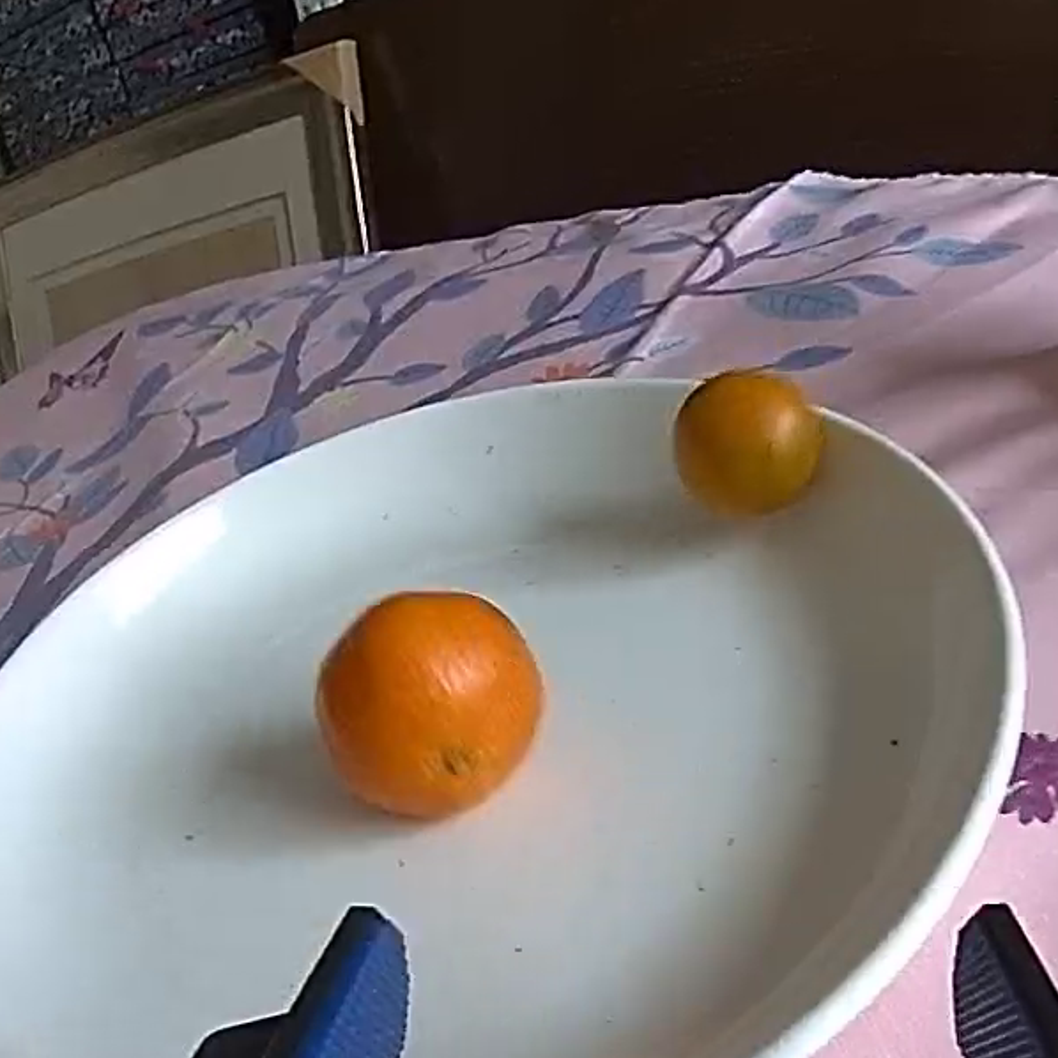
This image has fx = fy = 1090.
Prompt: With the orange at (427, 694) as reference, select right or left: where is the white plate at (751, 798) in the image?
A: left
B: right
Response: B: right

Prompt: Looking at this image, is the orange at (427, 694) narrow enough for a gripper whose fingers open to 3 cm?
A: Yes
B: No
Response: B: No

